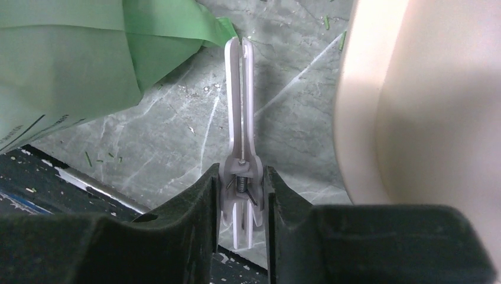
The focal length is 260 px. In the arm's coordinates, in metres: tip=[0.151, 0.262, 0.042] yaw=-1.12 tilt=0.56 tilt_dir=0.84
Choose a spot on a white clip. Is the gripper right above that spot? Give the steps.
White clip: pixel (240, 168)
Where the gripper would land: (245, 173)
Gap right in the image: about -0.002 m
Gap up in the image: about 0.005 m
Image right, in the arm's axes = (cos(yaw), sin(yaw)) = (cos(-1.12), sin(-1.12)) = (0.436, -0.900)
Image up, in the arm's axes = (-sin(yaw), cos(yaw)) = (0.900, 0.436)
Move = gap right * image right + gap up * image up = -0.002 * (0.436, -0.900) + 0.005 * (0.900, 0.436) = (0.004, 0.004) m
New position = tip + move = (0.151, 0.262) + (0.004, 0.004) = (0.155, 0.266) m
Length of the move = sqrt(0.004^2 + 0.004^2) = 0.006 m
Lined up (within 0.02 m)? 0.006 < 0.02, so yes
